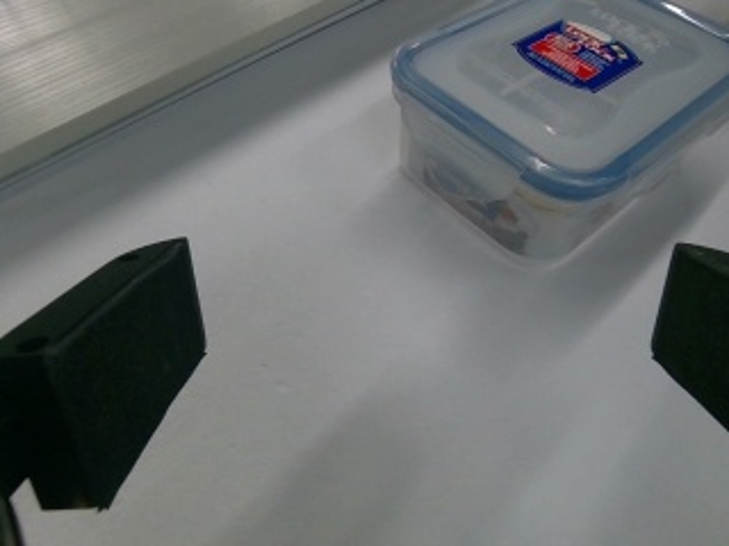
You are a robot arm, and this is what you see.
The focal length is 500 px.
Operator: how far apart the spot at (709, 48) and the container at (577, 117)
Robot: Best guess: 7.3 cm.
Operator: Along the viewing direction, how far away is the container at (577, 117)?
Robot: Approximately 15.3 cm.
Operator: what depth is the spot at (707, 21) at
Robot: Close to 18.5 cm.
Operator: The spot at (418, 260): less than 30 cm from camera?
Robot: Yes.
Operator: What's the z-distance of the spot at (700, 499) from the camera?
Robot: Close to 13.5 cm.
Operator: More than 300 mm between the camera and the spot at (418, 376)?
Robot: No.
